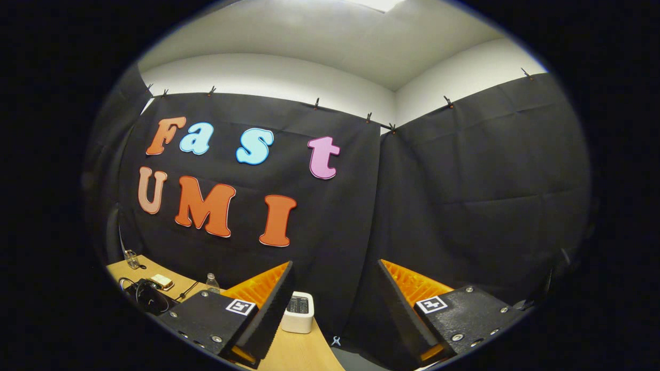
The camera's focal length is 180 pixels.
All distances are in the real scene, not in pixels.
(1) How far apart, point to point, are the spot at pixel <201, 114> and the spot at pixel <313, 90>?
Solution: 1158 mm.
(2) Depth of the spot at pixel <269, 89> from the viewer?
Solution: 1421 mm.
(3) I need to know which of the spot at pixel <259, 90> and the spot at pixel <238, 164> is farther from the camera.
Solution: The spot at pixel <259, 90>.
